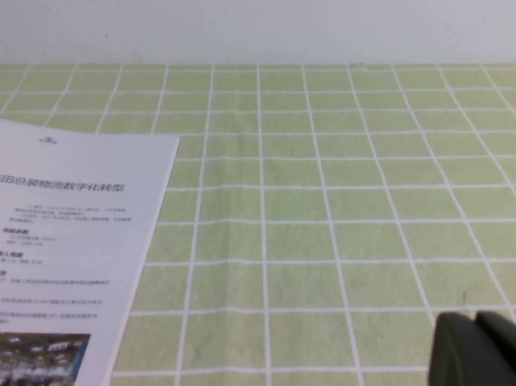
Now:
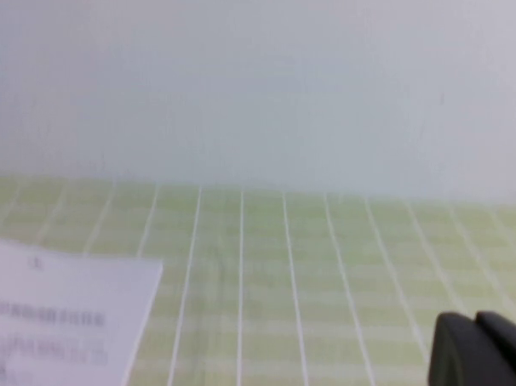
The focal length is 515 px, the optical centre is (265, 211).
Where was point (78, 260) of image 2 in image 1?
[91, 138]
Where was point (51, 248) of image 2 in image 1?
[63, 129]
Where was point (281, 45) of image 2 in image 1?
out of view
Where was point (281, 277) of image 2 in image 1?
[303, 144]
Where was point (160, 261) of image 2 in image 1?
[176, 135]
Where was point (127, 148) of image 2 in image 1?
[130, 23]
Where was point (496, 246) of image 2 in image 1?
out of view
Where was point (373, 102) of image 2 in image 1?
out of view
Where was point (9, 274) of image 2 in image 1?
[23, 154]
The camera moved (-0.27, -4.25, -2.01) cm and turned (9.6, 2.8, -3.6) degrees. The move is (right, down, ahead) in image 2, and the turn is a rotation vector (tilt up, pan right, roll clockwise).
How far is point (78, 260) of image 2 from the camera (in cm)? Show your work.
In image 1: (91, 138)
Lens distortion: small
Without the rotation = (91, 138) rotated by (-9.6, -2.8, 3.6) degrees = (67, 213)
Disparity in y = 213 - 260 = -47 px
Pixels from centre = 213 - 211 = 2 px
Depth = (focal length · move down - pixels from centre · move ahead) / disparity = (515 · (-4.25) - 2 · (-2.01)) / (-47) = (-2188.75 - (-4.02)) / (-47) = -2184.73 / (-47) = 46.5 cm
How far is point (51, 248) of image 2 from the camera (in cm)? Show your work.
In image 1: (63, 129)
Lens distortion: small
Without the rotation = (63, 129) rotated by (-9.6, -2.8, 3.6) degrees = (39, 202)
Disparity in y = 202 - 248 = -46 px
Pixels from centre = 202 - 211 = -9 px
Depth = (focal length · move down - pixels from centre · move ahead) / disparity = (515 · (-4.25) - (-9) · (-2.01)) / (-46) = (-2188.75 - 18.09) / (-46) = -2206.84 / (-46) = 48.0 cm
